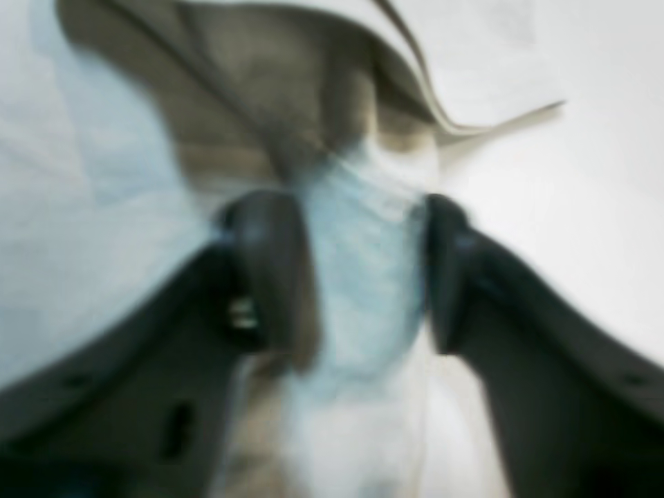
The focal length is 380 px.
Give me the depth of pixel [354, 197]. Measured from the camera, pixel [354, 197] is 11 cm away.
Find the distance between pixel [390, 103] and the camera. Seen from the camera, pixel [390, 103] lies at a depth of 11 cm.
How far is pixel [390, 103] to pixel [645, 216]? A straight line from pixel [390, 103] to pixel [645, 216] would be 11 cm long.
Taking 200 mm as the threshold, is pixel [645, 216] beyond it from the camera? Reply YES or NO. NO
